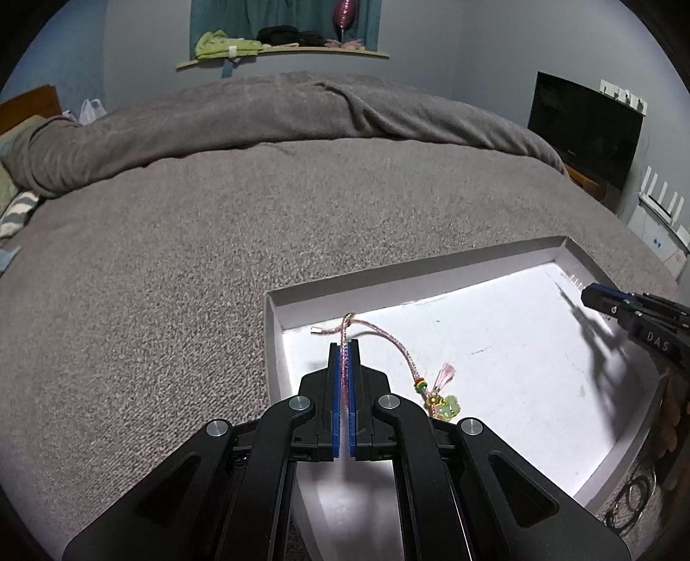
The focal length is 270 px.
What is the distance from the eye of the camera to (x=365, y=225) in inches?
10.15

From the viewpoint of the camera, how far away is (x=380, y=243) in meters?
0.238

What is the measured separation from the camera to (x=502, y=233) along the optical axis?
0.265m

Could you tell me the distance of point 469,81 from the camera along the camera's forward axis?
1.584 meters

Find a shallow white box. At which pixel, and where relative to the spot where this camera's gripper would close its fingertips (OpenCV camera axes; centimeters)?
[487, 255], offset (11.0, -5.8, 5.5)

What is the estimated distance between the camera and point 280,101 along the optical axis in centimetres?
45.9

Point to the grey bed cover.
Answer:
(216,242)

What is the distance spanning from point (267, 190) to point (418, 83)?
2.273 meters

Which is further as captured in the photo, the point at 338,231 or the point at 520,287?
the point at 338,231

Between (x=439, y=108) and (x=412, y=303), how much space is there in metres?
0.586

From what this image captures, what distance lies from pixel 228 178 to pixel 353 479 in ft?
1.279

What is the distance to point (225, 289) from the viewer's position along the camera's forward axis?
0.192 meters

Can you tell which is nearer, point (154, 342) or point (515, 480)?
point (515, 480)

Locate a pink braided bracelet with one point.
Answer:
(400, 350)

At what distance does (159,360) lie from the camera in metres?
0.142

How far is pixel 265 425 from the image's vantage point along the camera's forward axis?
0.065 m

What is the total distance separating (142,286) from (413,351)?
0.751ft

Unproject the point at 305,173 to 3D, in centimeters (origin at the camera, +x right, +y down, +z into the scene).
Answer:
(-5.7, -15.8, 35.3)

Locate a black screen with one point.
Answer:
(581, 134)

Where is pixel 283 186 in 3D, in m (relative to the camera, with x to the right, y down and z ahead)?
(-0.080, -0.126, 0.320)

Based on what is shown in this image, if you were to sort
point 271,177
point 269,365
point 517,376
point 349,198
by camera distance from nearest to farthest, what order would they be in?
point 269,365
point 517,376
point 349,198
point 271,177
